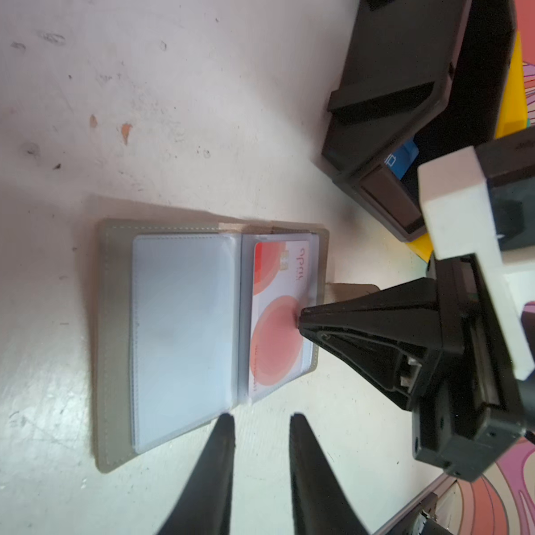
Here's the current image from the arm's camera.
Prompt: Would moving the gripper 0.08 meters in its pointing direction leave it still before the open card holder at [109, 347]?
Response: No.

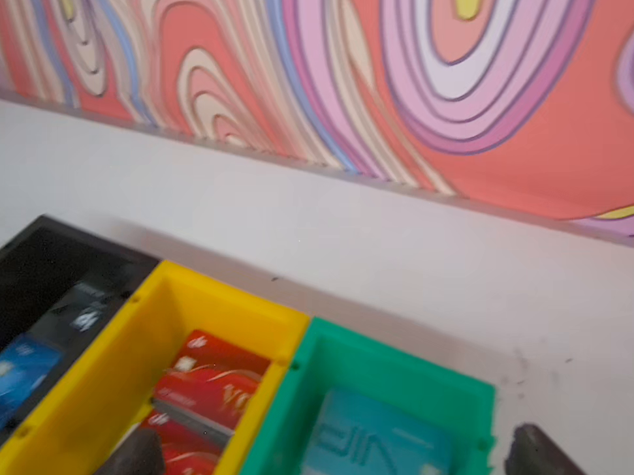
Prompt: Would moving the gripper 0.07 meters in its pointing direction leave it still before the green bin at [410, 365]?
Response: Yes.

